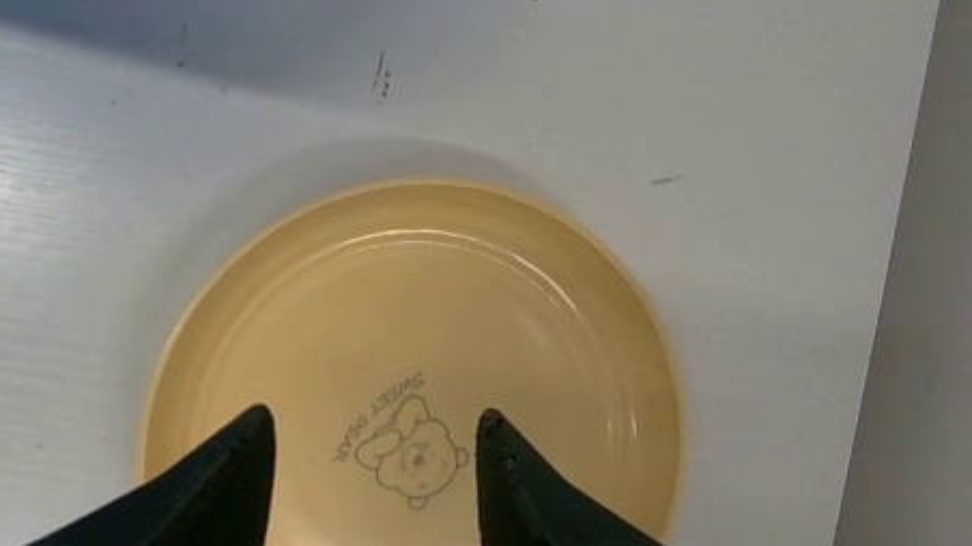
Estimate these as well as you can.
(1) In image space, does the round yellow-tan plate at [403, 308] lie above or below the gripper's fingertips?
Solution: Above
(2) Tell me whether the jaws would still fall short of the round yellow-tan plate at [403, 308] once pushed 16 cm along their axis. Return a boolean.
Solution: False
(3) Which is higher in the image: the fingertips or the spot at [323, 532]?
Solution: The fingertips
